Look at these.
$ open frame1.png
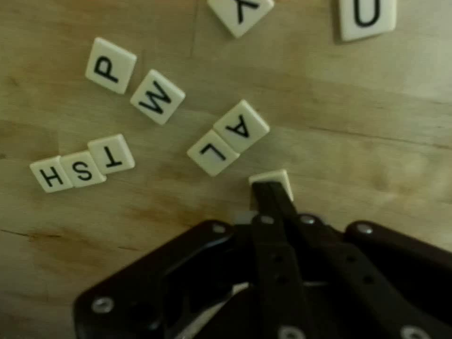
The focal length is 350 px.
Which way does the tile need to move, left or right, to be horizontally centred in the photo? right
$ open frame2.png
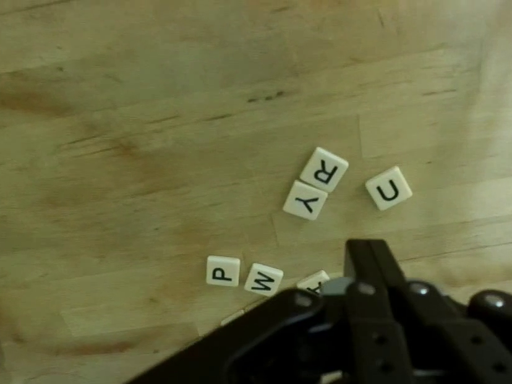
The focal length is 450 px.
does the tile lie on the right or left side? right
